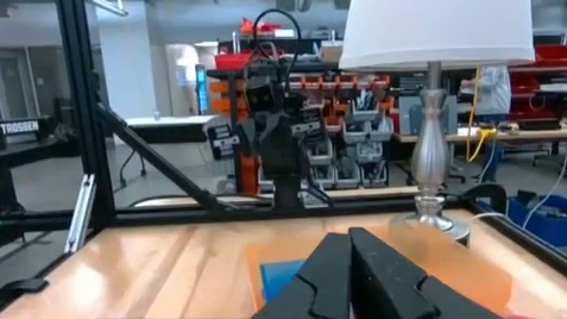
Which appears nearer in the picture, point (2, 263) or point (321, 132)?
point (321, 132)

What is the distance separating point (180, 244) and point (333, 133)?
1709 mm

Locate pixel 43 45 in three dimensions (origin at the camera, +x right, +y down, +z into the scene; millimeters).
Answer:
(-2973, -1405, 5066)

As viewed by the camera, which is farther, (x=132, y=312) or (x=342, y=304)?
(x=132, y=312)

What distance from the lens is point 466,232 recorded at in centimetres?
56.3

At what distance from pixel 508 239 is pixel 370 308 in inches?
24.42

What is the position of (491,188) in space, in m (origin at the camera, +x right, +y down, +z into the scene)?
(0.421, 0.059, 0.751)

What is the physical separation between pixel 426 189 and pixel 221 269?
328 mm

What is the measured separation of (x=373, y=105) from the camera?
89.60 inches

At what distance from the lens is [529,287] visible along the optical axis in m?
0.452

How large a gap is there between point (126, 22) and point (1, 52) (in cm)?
153.1

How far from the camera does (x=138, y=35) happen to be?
5231 millimetres

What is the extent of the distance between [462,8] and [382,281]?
45.7 cm

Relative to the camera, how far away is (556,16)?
15.744ft

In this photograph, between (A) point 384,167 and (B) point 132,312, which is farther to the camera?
(A) point 384,167

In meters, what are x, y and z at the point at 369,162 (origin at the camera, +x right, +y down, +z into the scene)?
(0.518, 0.019, 2.305)

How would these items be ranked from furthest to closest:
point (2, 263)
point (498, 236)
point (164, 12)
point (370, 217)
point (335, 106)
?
point (164, 12)
point (2, 263)
point (335, 106)
point (370, 217)
point (498, 236)

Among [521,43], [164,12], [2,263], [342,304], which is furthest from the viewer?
[164,12]

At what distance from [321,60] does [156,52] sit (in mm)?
3669

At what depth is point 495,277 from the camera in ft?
1.225

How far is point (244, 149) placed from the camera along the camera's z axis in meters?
0.594

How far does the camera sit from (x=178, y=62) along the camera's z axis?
5.314 m

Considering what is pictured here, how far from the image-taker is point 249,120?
609 millimetres
